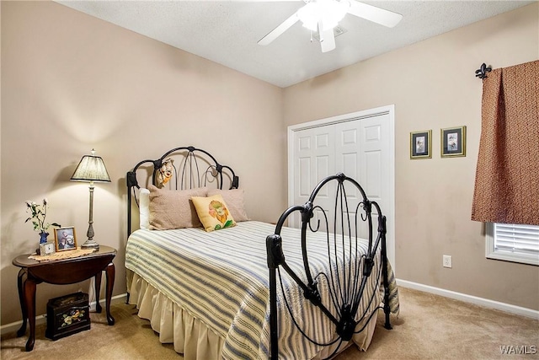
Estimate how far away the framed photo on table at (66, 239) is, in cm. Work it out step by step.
Endpoints: (63, 227), (66, 250)
True size ≈ 18.2 cm
Size in pixels = √((66 - 63)² + (250 - 227)²) = 23 px
Focal length ≈ 280 px
Depth = focal length × true size / size in pixels = 280 × 18.2 / 23 = 221.6 cm
